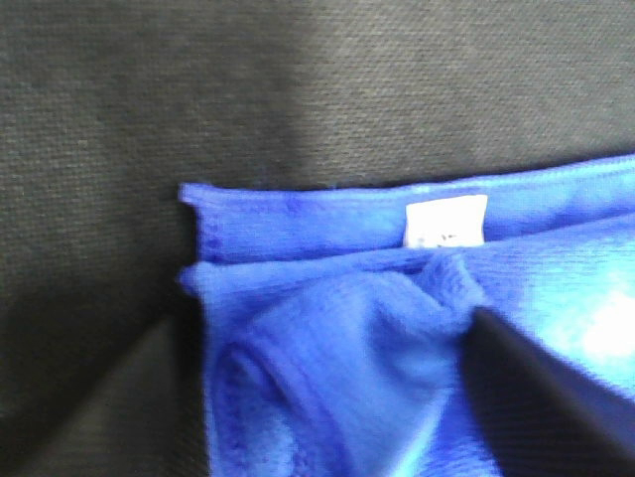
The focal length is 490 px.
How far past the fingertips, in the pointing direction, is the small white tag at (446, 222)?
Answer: Counting only the direction the gripper points, the small white tag at (446, 222) is ahead of the jaw tips by 2.2cm.
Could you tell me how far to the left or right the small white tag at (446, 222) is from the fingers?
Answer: Centering the tool tip on the small white tag at (446, 222) calls for a sideways translation of 3.6cm right.
